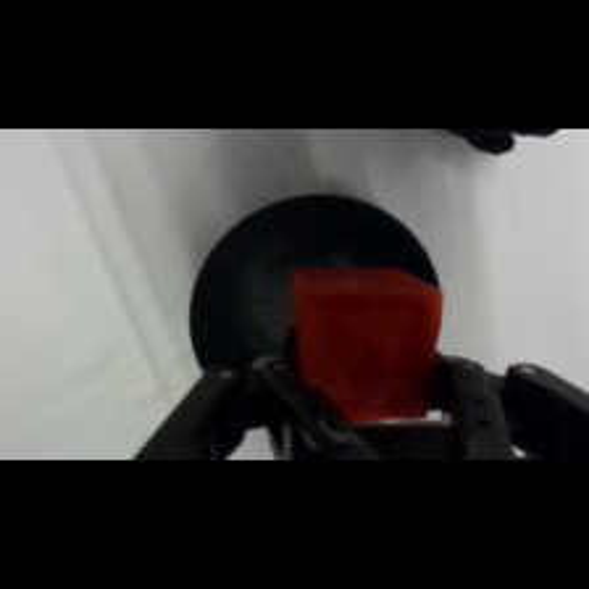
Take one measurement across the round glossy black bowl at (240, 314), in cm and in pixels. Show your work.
Real size ≈ 14.6 cm
Edge pixels: (193, 314), (400, 225)
Apparent size = √((400 - 193)² + (314 - 225)²) = 225 px
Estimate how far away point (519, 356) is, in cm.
30.0
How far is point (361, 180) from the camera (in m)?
0.250
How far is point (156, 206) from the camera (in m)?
0.246
